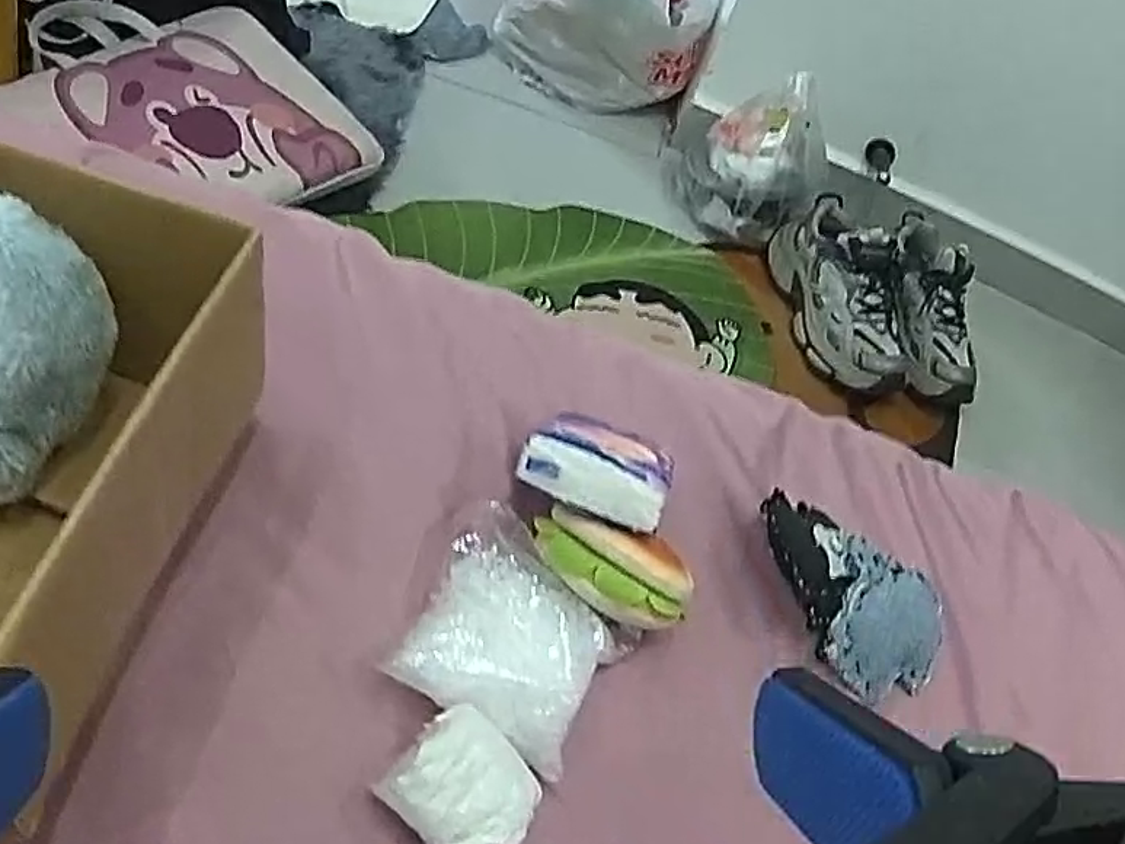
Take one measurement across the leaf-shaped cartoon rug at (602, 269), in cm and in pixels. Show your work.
Actual size ~ 42.9 cm
Edge pixels: (414, 202), (764, 328)
Size in the image = sqrt((764 - 414)**2 + (328 - 202)**2) = 372 px
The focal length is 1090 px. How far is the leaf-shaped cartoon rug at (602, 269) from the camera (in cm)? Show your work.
Distance = focal length * actual size / size in the image = 1090 * 42.9 / 372 = 125.7 cm
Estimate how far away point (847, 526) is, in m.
0.436
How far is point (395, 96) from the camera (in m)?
1.321
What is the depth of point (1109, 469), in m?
1.215
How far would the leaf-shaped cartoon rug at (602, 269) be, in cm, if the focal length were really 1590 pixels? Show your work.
Distance = focal length * actual size / size in the image = 1590 * 42.9 / 372 = 183.4 cm
